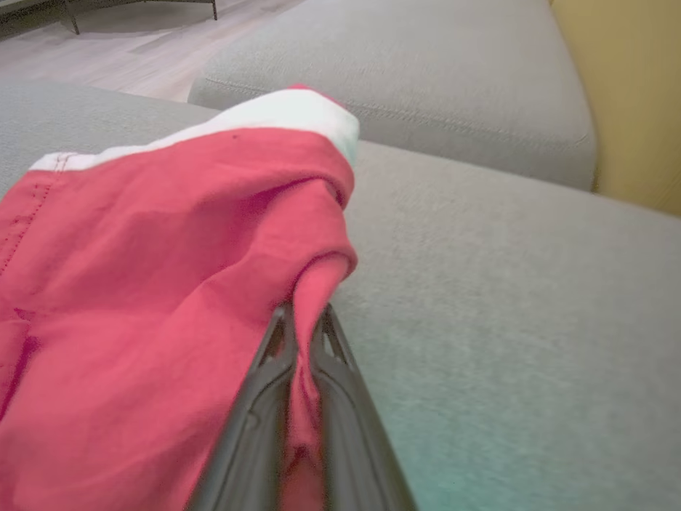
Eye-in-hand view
### Range to the red garment at pixel 139,284 in mm? Tell me briefly.
It's about 117 millimeters away.

### Find the distance between the spot at pixel 181,25 and the camera. (Unit: mm) Tell me briefly.
Around 1865 millimeters.

### From the spot at pixel 385,376, how far is the red garment at pixel 139,284 in mm? Tell me briefly.
That's roughly 99 millimeters.

